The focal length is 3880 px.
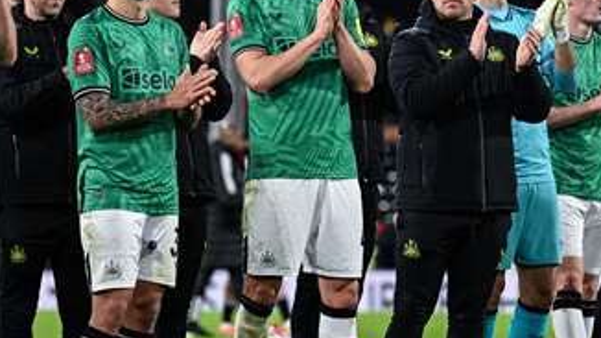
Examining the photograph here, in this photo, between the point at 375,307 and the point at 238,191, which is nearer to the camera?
the point at 238,191

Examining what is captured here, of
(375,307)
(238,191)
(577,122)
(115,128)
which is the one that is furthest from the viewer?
(375,307)

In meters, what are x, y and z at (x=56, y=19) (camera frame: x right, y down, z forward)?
(-1.06, -0.65, 16.90)

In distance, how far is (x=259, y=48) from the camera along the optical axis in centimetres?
1592

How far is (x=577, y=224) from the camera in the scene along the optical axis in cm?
1860

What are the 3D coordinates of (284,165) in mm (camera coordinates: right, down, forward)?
(-64, -15, 15916)

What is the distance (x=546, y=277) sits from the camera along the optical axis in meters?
17.8

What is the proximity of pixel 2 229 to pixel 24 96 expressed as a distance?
70 cm

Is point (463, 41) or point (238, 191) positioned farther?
point (238, 191)

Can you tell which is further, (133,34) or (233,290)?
(233,290)

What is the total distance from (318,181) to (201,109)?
1.88 meters

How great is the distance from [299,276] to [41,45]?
3338 mm

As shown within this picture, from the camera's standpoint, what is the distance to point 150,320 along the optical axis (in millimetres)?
15672

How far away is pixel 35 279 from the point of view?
54.8 feet

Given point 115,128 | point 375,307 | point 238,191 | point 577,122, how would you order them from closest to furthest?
point 115,128 < point 577,122 < point 238,191 < point 375,307

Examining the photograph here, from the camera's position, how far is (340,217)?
16.0 m

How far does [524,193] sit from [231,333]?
15.7 metres

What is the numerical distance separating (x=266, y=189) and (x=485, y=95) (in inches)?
43.1

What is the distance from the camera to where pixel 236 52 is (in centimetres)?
1599

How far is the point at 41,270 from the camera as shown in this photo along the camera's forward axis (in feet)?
55.0

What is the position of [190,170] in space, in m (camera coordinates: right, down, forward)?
(-0.53, 0.01, 18.77)

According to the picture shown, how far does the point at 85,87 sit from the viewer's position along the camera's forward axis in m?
15.2

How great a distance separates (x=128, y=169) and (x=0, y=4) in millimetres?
816
